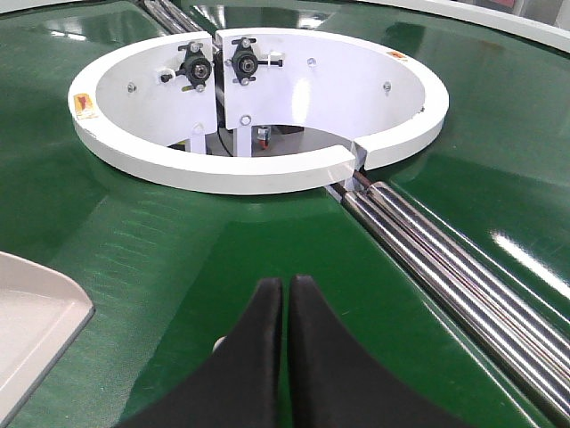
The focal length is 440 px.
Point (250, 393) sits 6.9 centimetres from the camera.
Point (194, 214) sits 53.4 centimetres from the camera.
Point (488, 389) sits 37.3 centimetres from the camera.
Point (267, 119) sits 112.5 centimetres from the camera.
